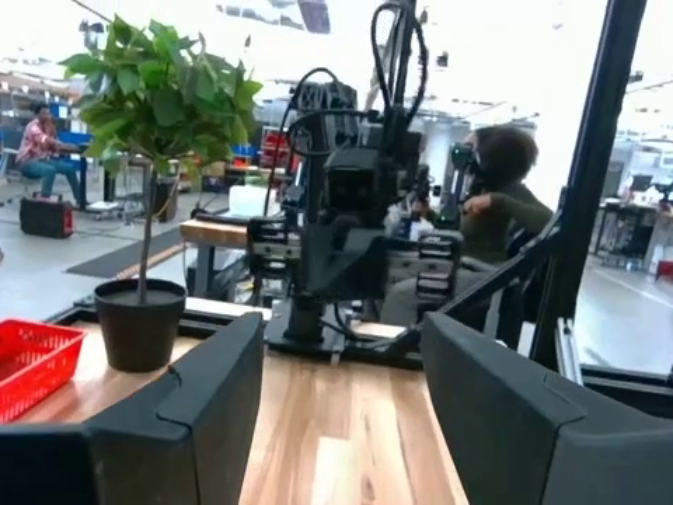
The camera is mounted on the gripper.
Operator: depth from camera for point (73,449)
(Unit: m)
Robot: 0.032 m
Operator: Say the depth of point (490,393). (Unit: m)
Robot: 0.075 m
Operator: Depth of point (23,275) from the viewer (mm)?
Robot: 3261 mm
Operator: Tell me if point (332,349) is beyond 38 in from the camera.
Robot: nope
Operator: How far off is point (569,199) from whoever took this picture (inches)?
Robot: 26.5 in
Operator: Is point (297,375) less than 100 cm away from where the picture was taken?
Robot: yep
